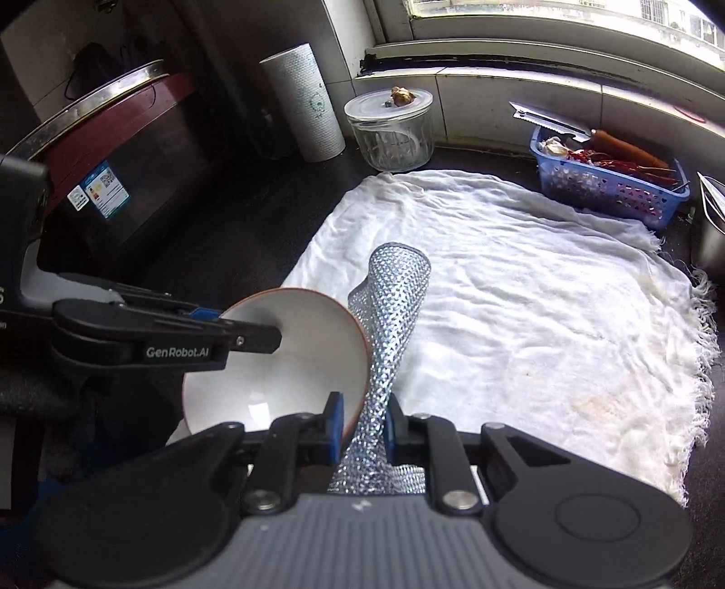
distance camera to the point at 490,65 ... 30.2 cm.
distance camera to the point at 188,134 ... 38.6 cm.
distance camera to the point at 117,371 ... 10.1 cm.
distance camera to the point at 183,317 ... 13.6 cm.
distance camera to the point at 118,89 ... 26.2 cm.
